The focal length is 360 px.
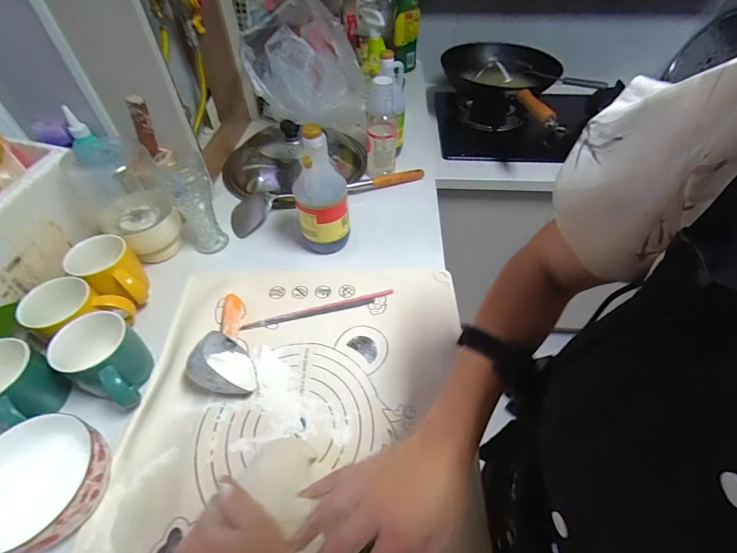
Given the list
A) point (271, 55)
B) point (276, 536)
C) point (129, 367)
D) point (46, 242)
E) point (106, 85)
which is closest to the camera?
point (276, 536)

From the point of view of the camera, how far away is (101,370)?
423 mm

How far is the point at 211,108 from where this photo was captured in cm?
93.5

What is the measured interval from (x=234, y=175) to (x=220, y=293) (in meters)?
0.335

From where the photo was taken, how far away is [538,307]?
362 mm

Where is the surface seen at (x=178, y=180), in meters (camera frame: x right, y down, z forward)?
(-0.290, -0.146, 0.545)

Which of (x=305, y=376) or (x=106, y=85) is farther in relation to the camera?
(x=106, y=85)

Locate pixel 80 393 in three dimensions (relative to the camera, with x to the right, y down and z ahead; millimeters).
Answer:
(-380, 154, 473)

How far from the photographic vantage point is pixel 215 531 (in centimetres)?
27.3

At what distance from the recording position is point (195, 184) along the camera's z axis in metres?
0.554

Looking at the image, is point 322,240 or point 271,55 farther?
point 271,55

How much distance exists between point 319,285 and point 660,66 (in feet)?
5.055

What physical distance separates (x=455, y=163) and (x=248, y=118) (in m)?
0.587

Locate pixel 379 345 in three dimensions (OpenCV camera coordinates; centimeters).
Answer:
(1.6, 10.1, 52.3)

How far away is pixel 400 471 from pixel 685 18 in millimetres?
1706

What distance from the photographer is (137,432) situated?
0.450 meters

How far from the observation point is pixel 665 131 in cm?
21.0

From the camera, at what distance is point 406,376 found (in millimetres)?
491

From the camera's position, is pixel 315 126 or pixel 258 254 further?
pixel 258 254

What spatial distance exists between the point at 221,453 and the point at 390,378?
227 millimetres

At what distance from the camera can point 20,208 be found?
46.9 centimetres

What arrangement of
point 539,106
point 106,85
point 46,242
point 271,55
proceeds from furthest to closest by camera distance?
point 539,106 > point 271,55 > point 106,85 > point 46,242

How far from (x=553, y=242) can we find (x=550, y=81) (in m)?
0.926
